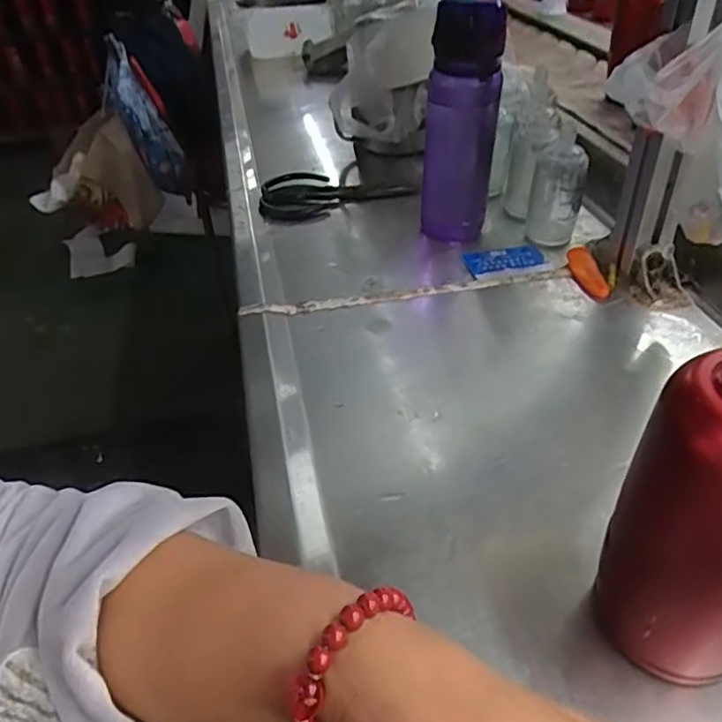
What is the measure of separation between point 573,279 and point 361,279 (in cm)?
21.6

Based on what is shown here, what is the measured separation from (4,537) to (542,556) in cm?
62.2

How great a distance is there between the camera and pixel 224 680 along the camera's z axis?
211 mm

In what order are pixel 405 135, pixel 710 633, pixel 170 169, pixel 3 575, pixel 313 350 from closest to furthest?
1. pixel 3 575
2. pixel 710 633
3. pixel 313 350
4. pixel 405 135
5. pixel 170 169

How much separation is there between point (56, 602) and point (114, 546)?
26 millimetres

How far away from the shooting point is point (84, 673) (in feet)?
0.70

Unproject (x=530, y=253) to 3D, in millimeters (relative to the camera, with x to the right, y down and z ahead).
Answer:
(184, -117, 669)

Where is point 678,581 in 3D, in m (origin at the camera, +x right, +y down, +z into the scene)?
(0.150, 0.104, 0.291)

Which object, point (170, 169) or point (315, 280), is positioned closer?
point (315, 280)

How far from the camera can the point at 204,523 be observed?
0.906ft

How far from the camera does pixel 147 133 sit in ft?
4.39

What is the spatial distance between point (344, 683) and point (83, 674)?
0.10 meters

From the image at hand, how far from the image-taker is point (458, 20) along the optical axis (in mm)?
571

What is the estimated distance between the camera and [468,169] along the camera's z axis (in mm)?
644

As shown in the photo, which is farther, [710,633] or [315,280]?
[315,280]

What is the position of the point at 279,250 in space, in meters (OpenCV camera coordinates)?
(-0.090, -0.122, 0.675)

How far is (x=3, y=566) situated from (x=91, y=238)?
1984 millimetres

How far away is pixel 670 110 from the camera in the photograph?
443mm

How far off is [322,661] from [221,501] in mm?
112

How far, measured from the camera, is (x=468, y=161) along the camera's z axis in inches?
25.18

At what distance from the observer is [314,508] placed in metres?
0.41

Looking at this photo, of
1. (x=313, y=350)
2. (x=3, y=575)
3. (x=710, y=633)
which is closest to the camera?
(x=3, y=575)

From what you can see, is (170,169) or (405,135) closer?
(405,135)
